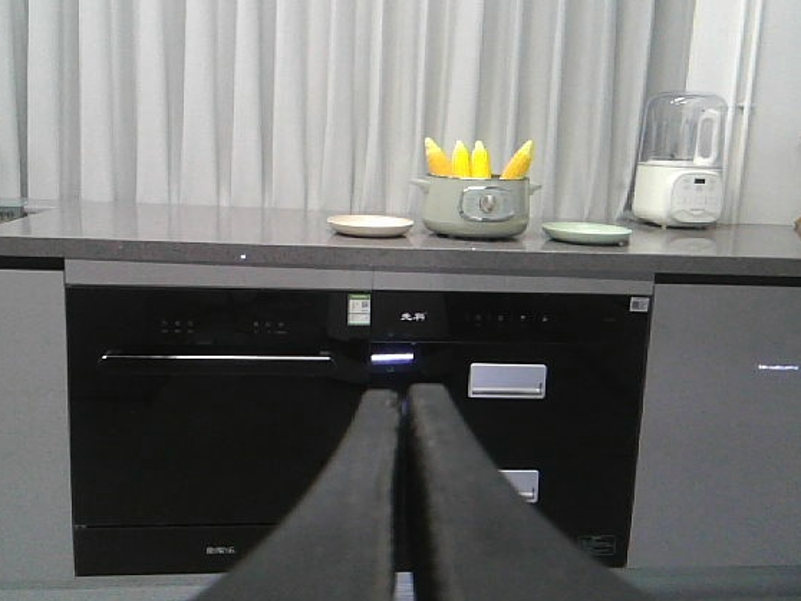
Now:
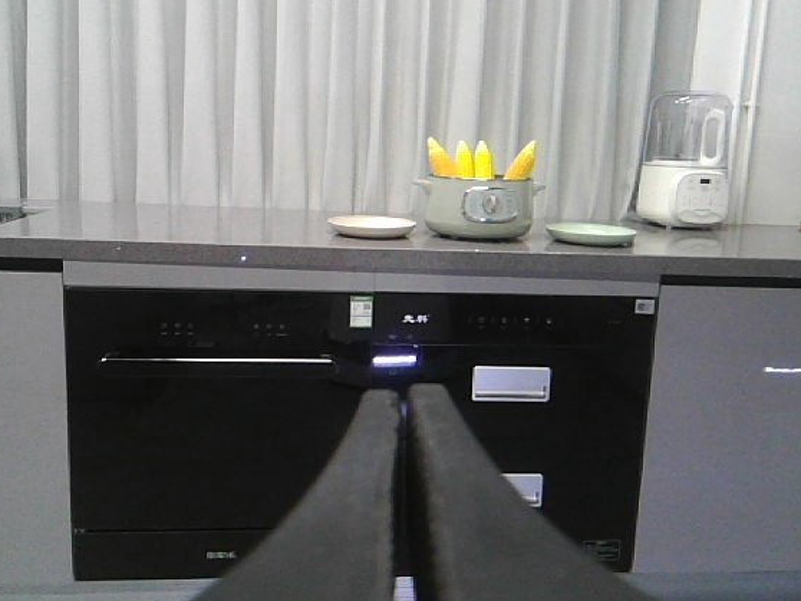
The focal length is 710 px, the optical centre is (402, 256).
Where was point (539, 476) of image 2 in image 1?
[535, 473]
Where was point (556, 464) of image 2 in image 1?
[552, 460]
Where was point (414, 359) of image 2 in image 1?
[411, 356]
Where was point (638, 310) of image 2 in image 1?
[632, 308]
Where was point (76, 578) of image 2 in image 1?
[77, 574]
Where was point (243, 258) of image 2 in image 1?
[242, 257]
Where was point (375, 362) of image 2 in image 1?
[373, 359]
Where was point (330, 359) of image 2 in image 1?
[329, 356]
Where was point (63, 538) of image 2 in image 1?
[65, 534]
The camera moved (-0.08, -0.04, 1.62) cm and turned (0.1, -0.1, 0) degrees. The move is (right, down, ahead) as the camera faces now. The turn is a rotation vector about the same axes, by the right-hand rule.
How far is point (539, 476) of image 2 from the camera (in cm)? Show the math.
Same point in image 1: (535, 473)
Lens distortion: small
Without the rotation = (535, 473) rotated by (-0.1, 0.1, 0) degrees = (536, 474)
Shift in x = 536 - 539 = -3 px, too small to triangulate
Depth by eye ≈ 152.1 cm
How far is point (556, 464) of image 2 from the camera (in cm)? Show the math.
Same point in image 1: (552, 460)
Lens distortion: small
Without the rotation = (552, 460) rotated by (-0.1, 0.1, 0) degrees = (553, 461)
Shift in x = 553 - 556 = -3 px, too small to triangulate
Depth by eye ≈ 151.9 cm
